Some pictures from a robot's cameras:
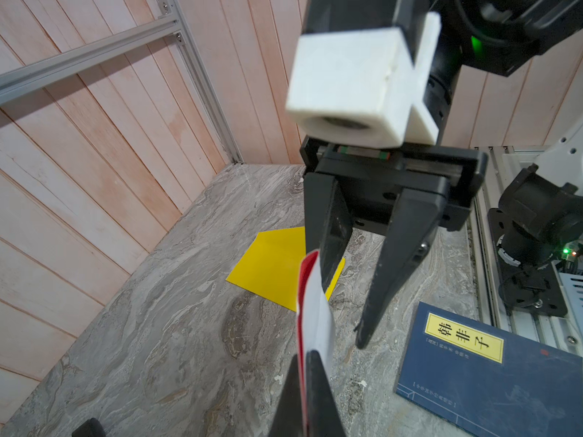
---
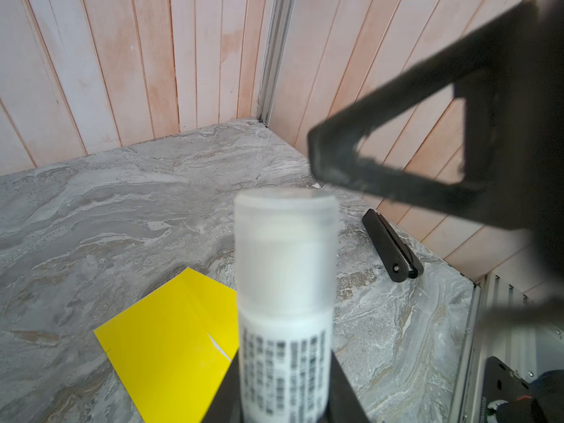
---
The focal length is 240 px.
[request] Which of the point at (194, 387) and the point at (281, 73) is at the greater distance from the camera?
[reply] The point at (281, 73)
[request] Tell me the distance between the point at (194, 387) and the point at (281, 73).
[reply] ~71.8 cm
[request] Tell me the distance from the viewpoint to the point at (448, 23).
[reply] ~44.6 cm
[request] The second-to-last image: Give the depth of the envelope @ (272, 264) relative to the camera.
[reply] ~51.5 cm
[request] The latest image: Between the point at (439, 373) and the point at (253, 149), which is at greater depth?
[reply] The point at (253, 149)
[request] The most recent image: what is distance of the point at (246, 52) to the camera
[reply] ~62.8 cm
